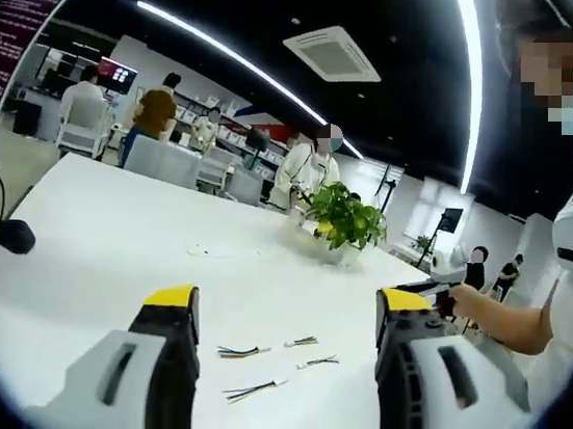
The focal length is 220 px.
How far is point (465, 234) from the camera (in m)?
3.866
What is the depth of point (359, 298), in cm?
62.0
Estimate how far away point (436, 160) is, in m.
4.044
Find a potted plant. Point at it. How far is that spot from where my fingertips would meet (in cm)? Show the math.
Where the fingertips would meet: pixel (287, 273), depth ≈ 12.4 cm
Potted plant: pixel (348, 223), depth ≈ 85.6 cm
Ahead = object depth - fingertip depth = 85.6 - 12.4 = 73.2 cm
Right of the fingertips ≈ 23.2 cm
Down from the fingertips ≈ 9.2 cm
Distance = √(ahead² + right² + down²) = √(73.2² + 23.2² + 9.2²) = 77.3 cm
